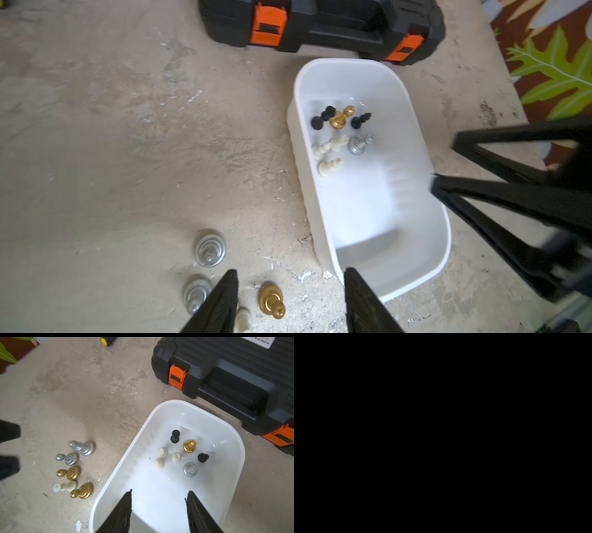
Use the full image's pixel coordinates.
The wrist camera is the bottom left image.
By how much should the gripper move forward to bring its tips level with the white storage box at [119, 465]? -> About 74 millimetres.
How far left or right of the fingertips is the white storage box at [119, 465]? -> Left 61 millimetres.
